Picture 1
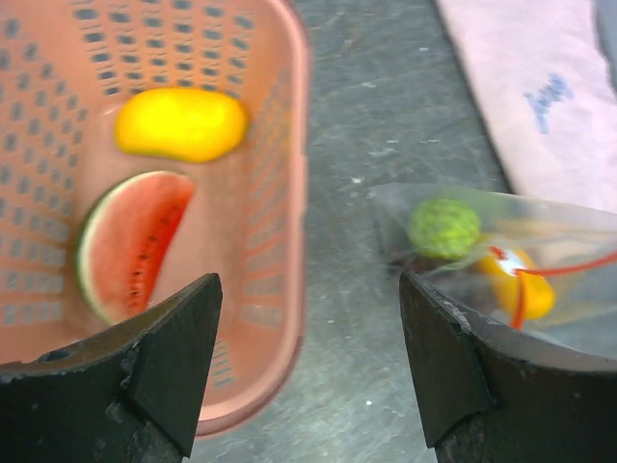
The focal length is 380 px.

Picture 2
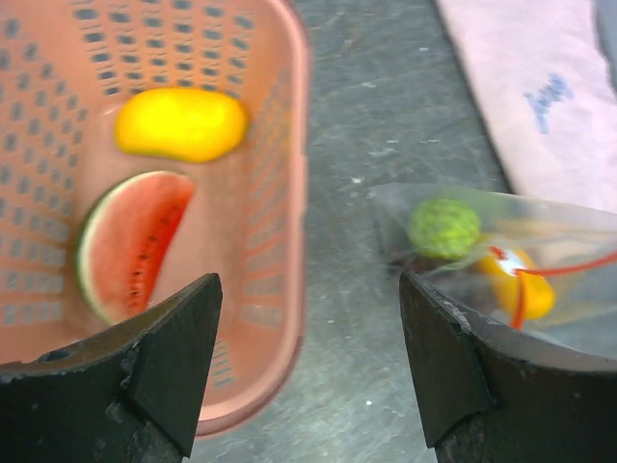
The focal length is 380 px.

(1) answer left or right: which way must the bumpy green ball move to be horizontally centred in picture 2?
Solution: Left
